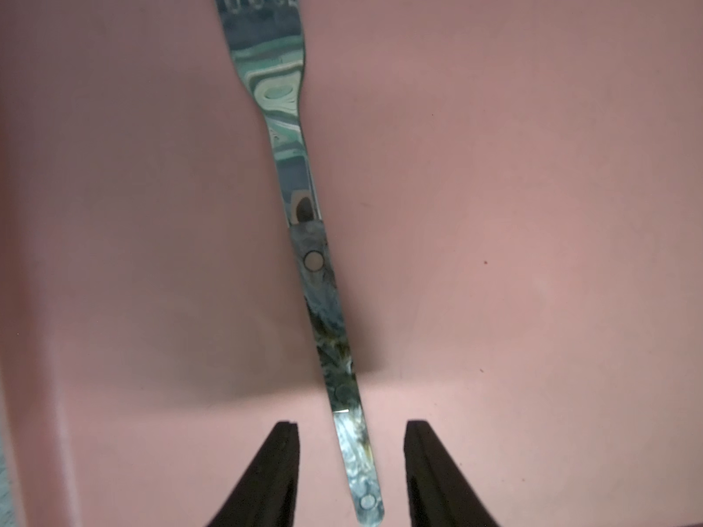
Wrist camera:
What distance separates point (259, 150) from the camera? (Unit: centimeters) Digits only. 9.9
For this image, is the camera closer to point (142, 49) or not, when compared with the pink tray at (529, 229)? yes
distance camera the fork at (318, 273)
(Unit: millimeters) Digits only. 108
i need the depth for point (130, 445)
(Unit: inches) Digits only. 4.2
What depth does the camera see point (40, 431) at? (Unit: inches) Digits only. 4.0
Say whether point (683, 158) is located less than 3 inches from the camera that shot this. no
